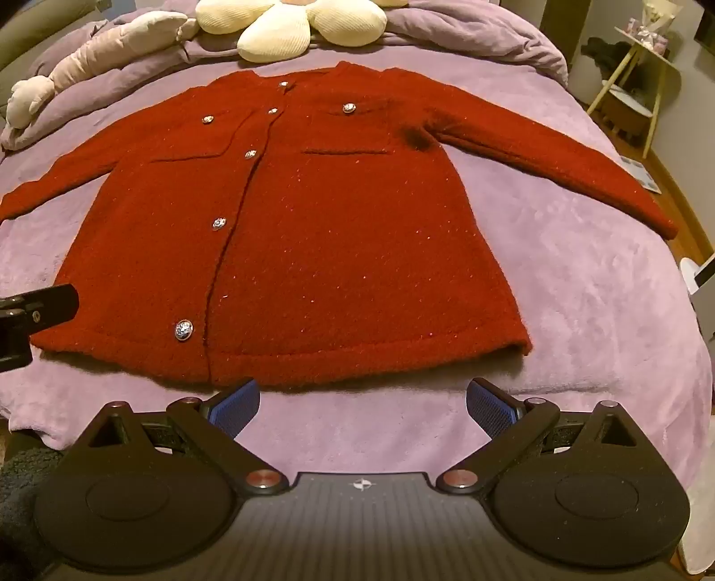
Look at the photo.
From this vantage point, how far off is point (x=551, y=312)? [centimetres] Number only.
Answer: 25.3
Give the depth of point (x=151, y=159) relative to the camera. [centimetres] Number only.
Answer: 34.8
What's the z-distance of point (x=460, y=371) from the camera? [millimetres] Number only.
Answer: 238
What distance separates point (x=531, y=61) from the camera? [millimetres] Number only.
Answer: 566
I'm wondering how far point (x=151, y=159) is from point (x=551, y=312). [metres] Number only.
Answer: 0.491
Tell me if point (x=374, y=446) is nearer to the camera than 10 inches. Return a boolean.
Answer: true
